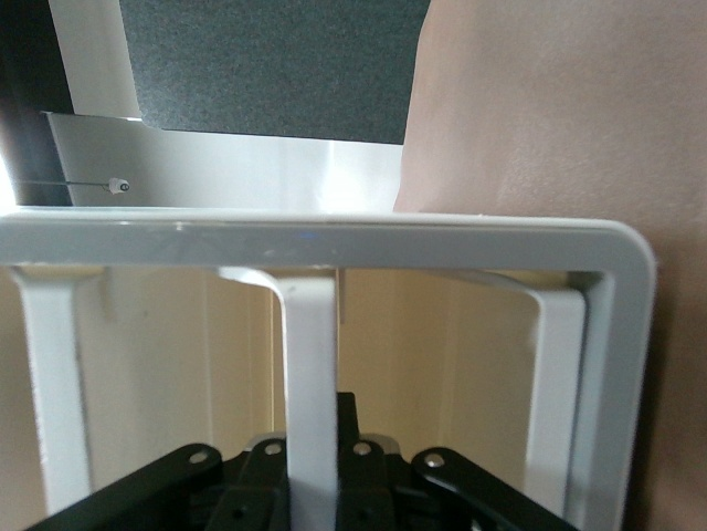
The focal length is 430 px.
Give the depth of the surface at column 498, row 324 relative to the camera.
a) 67 cm
b) 26 cm
c) 16 cm
d) 42 cm
-> c
Give me the depth of the white drawer lip seen at column 310, row 365.
a) 10 cm
b) 19 cm
c) 6 cm
d) 35 cm
-> a
Compute the depth of the surface at column 309, row 497 in camera coordinates.
a) 10 cm
b) 19 cm
c) 6 cm
-> a
the depth at the surface at column 668, row 215?
a) 11 cm
b) 6 cm
-> a
